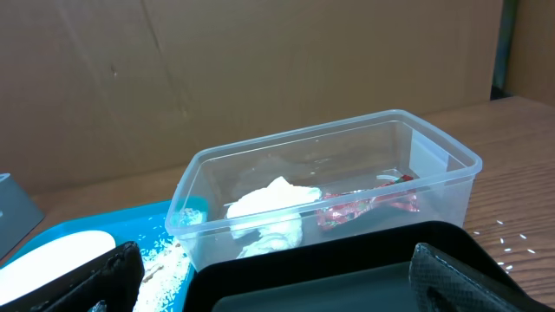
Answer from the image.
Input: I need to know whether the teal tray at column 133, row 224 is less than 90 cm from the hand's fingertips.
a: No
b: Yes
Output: b: Yes
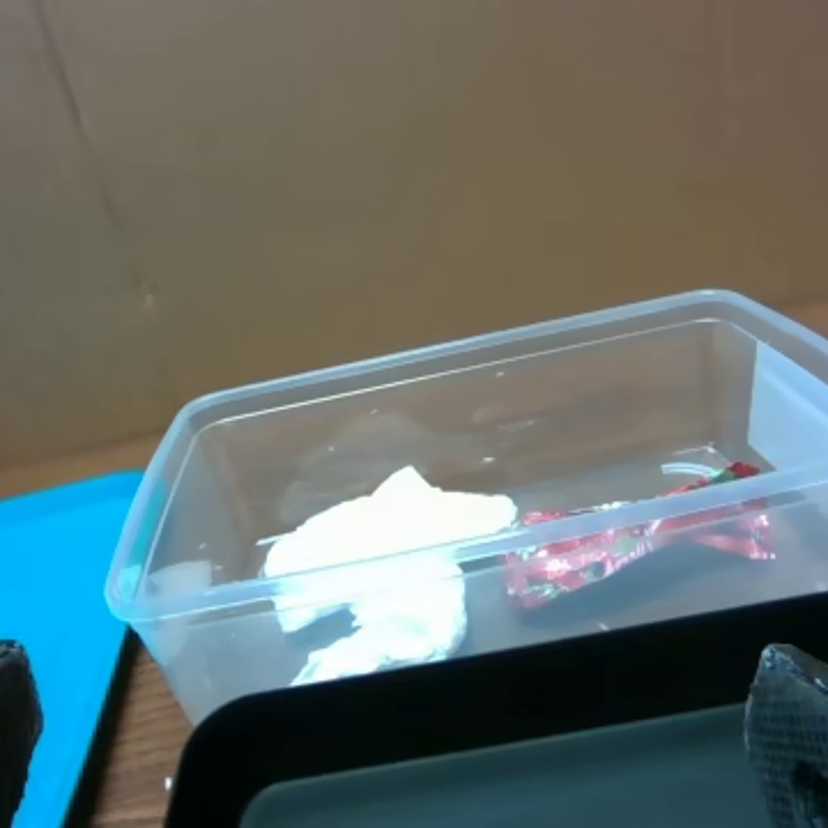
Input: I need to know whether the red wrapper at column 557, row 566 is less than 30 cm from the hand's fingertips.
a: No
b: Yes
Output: b: Yes
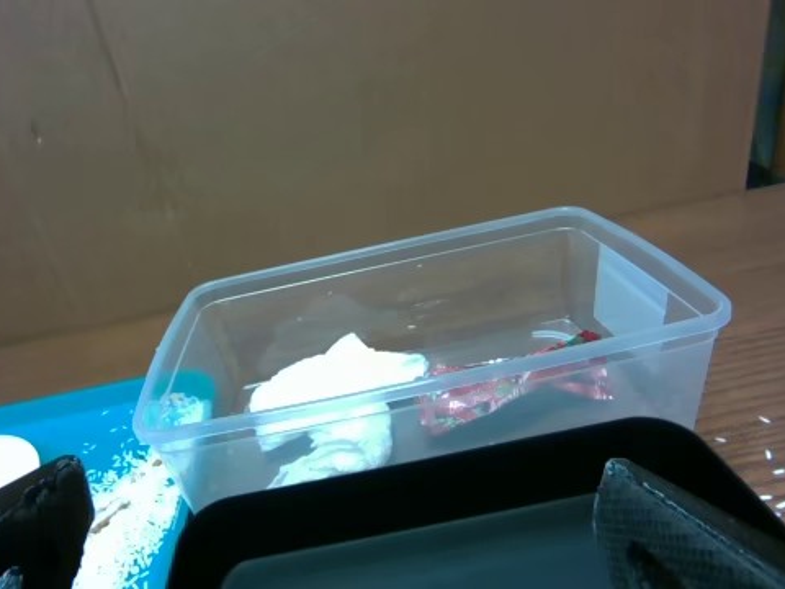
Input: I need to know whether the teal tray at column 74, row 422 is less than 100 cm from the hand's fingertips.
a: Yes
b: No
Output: a: Yes
